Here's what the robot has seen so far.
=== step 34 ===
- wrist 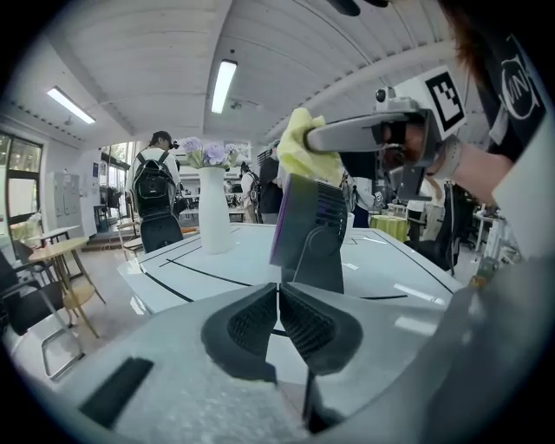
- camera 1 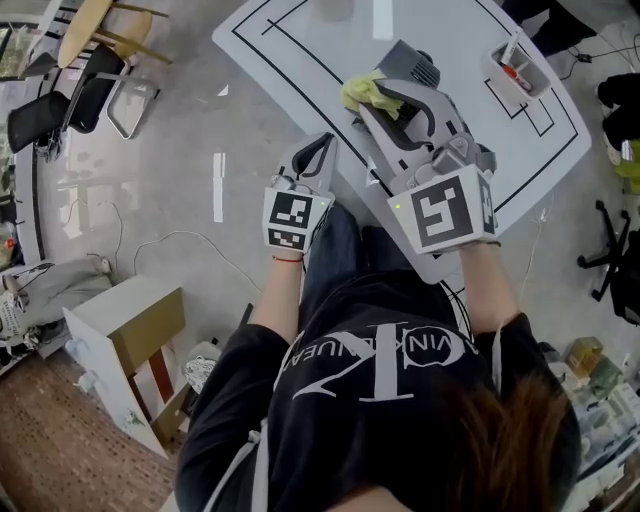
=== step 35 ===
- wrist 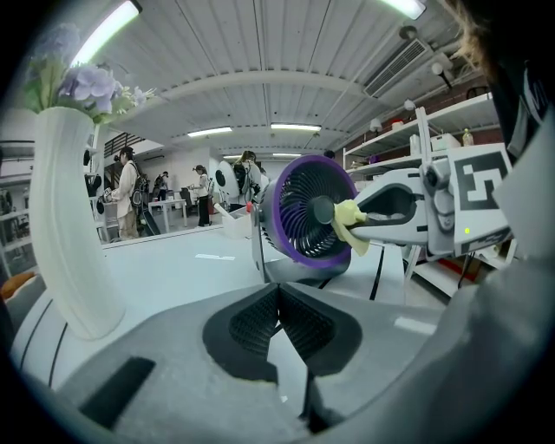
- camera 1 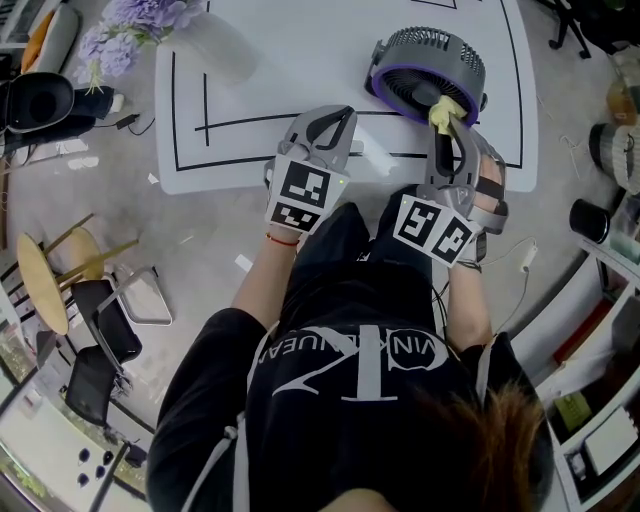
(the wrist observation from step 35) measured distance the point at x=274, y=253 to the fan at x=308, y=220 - 6.2 in
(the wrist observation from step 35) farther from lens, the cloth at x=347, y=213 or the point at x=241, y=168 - The point at x=241, y=168
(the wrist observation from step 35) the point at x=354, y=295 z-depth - 6.4 in
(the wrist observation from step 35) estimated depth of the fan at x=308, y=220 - 7.2 in
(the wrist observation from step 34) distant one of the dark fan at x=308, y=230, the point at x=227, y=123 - The point at x=227, y=123
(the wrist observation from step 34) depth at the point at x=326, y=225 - 5.6 in
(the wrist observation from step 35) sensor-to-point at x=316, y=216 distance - 6.5 in
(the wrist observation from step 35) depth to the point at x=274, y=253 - 12.1 in
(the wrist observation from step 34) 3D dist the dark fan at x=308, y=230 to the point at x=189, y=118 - 143.5 in
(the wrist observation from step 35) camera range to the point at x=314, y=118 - 113.3 in
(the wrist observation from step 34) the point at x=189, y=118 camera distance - 85.8 in
